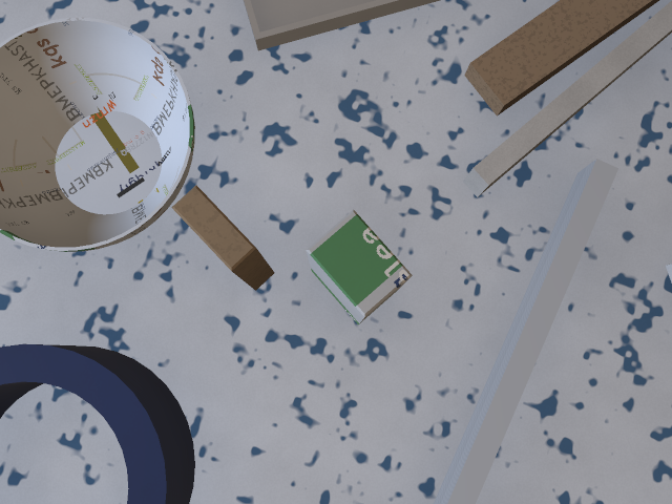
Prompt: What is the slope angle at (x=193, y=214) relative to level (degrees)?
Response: 0

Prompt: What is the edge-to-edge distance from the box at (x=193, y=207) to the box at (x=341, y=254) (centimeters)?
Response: 1.6

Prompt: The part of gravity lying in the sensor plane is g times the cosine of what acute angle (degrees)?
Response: 81

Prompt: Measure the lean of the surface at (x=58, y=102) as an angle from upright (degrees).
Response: 38

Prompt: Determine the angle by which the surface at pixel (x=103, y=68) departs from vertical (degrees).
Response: 33

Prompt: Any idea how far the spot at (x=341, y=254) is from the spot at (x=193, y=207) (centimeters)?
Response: 5.3

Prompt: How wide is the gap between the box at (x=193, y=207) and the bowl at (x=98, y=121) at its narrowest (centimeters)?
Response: 1.1

